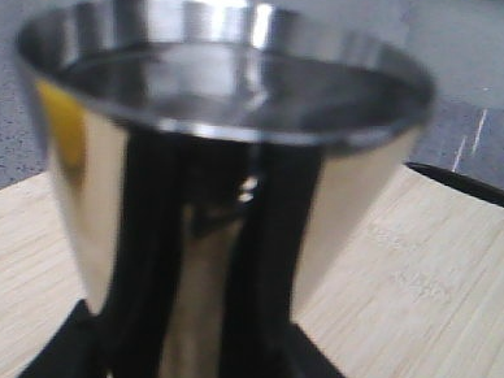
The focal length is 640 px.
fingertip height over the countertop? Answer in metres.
approx. 0.075 m

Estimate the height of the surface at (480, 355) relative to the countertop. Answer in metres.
approx. 0.020 m

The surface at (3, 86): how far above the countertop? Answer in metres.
approx. 0.000 m

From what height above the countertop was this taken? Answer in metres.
approx. 0.160 m

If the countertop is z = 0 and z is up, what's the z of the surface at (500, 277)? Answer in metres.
approx. 0.020 m

